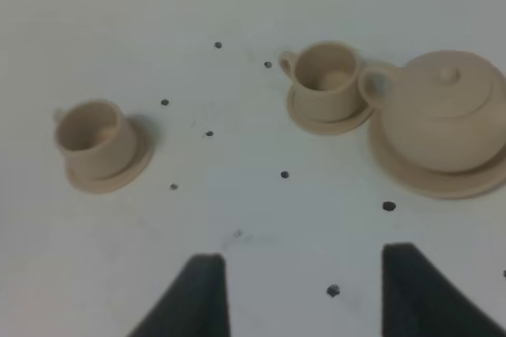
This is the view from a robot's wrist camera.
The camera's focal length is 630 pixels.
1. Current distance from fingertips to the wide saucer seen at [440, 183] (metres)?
The wide saucer is 0.333 m away.
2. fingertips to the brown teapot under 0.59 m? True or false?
True
